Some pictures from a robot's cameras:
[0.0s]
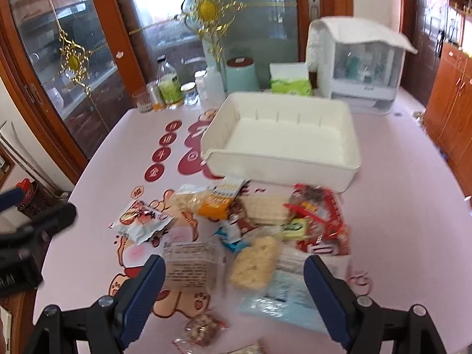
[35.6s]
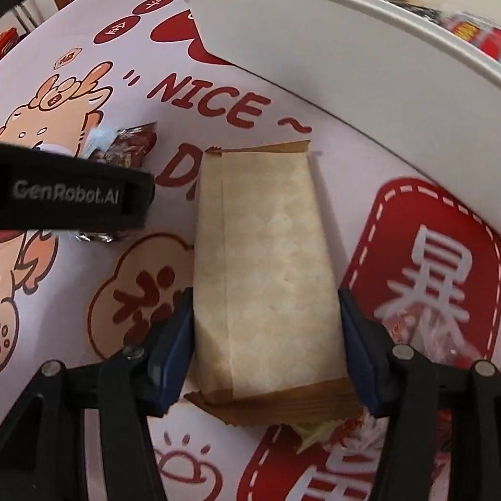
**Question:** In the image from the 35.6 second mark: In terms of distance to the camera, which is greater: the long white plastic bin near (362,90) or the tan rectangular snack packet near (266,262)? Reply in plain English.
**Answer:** Probably the long white plastic bin.

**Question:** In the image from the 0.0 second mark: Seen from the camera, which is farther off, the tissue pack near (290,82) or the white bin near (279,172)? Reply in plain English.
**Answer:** The tissue pack lies farther out.

